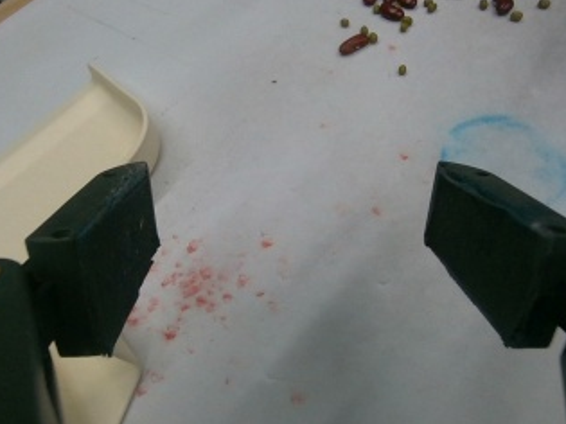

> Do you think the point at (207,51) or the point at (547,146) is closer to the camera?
The point at (547,146).
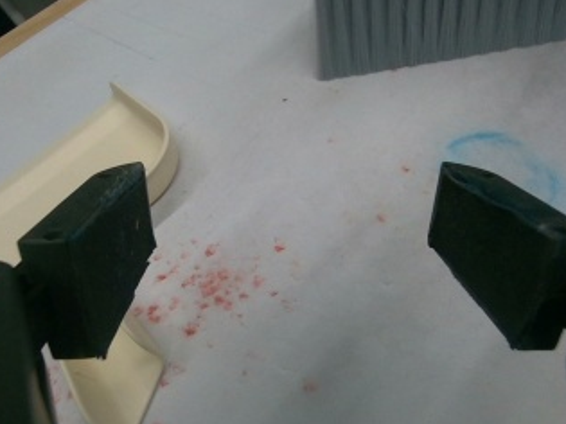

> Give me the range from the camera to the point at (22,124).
Approx. 26.7 centimetres.
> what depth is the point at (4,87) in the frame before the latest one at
Approx. 26.5 centimetres.
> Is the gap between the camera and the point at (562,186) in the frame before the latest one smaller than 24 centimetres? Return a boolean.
True
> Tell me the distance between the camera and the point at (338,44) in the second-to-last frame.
Approx. 21.2 centimetres.
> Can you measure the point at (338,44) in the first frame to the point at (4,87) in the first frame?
Approx. 23.2 centimetres.
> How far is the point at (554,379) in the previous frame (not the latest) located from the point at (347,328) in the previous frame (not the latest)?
Approx. 6.0 centimetres.
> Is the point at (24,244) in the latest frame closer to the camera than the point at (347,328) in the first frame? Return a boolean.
True
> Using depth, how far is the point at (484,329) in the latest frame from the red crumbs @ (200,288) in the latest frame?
Approx. 10.9 centimetres.
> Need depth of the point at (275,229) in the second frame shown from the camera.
Approx. 17.6 centimetres.
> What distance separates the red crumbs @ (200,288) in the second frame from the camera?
Approx. 16.6 centimetres.
